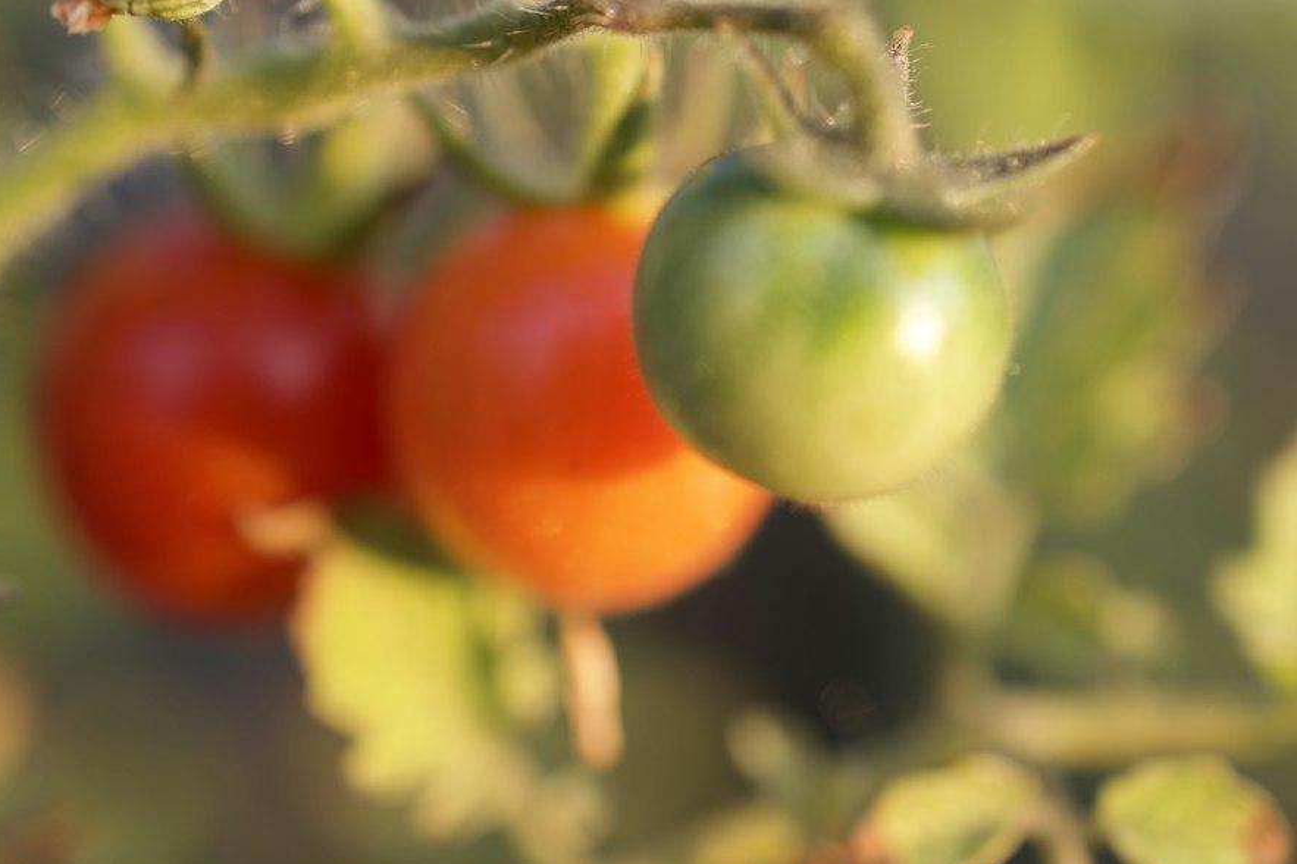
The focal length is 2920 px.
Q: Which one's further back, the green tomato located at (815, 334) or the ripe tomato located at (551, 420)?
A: the ripe tomato
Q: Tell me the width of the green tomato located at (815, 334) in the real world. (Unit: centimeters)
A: 2.0 cm
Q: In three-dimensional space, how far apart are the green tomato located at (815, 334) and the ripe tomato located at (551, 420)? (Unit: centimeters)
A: 4.5 cm
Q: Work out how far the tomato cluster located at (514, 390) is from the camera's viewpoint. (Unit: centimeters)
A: 19.7 cm
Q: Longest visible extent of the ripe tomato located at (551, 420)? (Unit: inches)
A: 1.1 in
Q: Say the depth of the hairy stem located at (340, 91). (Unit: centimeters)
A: 17.2 cm
